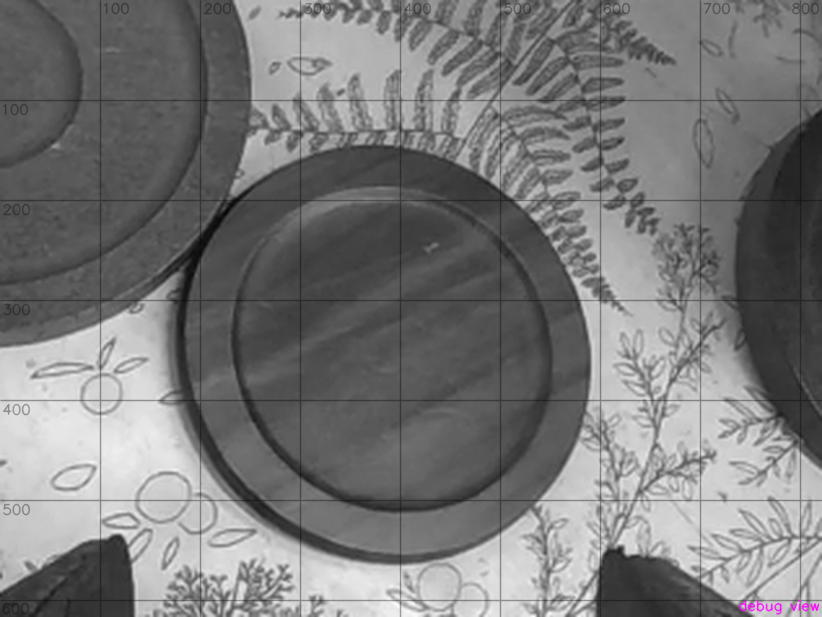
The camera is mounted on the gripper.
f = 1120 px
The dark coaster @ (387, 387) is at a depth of 234 millimeters.
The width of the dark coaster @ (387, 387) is 89 millimeters.
